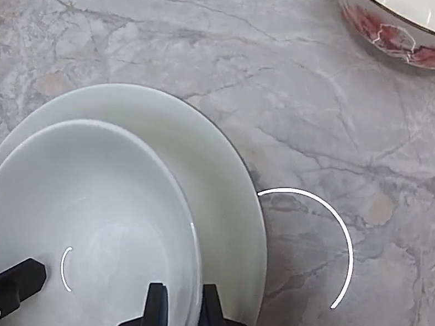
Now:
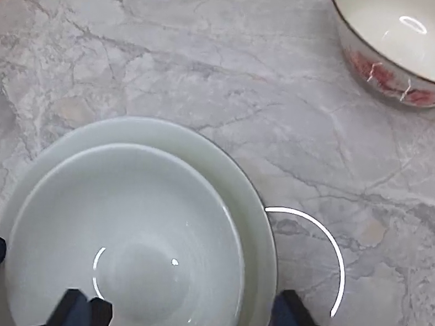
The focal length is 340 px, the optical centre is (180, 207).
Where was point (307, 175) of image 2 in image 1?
[305, 145]
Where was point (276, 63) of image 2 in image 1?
[268, 26]
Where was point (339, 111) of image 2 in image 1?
[339, 75]
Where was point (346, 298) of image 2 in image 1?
[353, 282]
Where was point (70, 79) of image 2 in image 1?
[52, 54]
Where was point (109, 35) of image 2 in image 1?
[93, 8]
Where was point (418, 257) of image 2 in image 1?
[431, 237]
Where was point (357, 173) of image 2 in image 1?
[361, 142]
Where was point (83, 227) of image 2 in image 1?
[56, 206]
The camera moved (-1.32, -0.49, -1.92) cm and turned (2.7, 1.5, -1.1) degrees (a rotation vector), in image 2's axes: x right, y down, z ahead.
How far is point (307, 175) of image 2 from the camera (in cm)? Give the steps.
Match in image 1: (305, 145)
Lens distortion: too large to triangulate
Estimated depth ≈ 19.4 cm
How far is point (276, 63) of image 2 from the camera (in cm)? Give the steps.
Match in image 1: (268, 26)
Lens distortion: too large to triangulate
Estimated depth ≈ 21.1 cm
